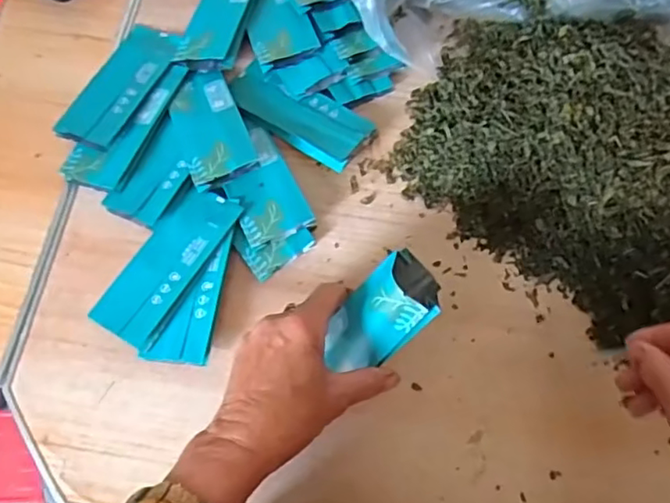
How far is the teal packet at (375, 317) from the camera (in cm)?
39.8
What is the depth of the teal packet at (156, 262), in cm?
46.8
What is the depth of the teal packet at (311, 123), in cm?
51.6
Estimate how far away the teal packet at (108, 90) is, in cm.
52.1
